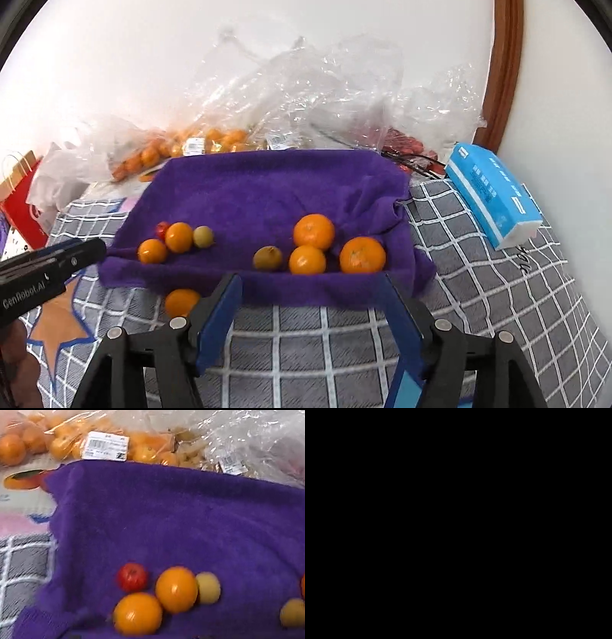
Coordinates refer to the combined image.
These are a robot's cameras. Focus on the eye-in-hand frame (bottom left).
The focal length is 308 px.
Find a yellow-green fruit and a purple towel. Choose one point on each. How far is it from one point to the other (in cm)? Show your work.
Yellow-green fruit: pixel (209, 588), depth ≈ 24.0 cm
Purple towel: pixel (194, 519), depth ≈ 32.1 cm
Gap across the image ≈ 6.7 cm
Depth gap = 32.1 - 24.0 = 8.1 cm
Distance = √(gap across the image² + depth gap²) = √(6.7² + 8.1²) = 10.5 cm
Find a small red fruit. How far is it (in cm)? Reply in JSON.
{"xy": [132, 575], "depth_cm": 23.8}
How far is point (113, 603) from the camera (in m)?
0.237
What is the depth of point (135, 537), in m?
0.290
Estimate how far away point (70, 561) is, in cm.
22.6
